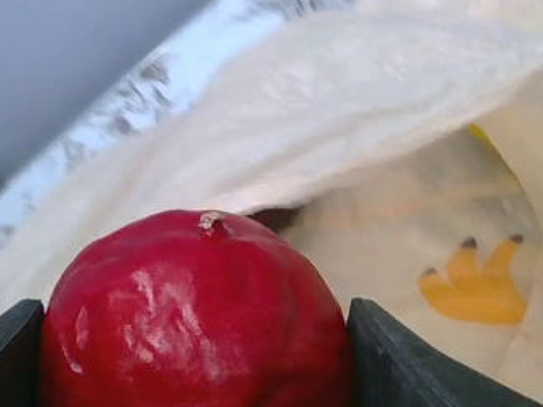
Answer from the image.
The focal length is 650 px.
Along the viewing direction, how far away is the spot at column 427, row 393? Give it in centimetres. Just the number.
9

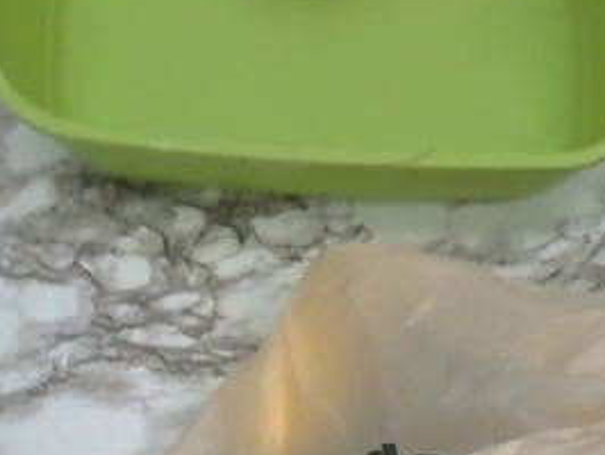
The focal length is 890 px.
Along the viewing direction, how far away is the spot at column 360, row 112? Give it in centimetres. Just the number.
56

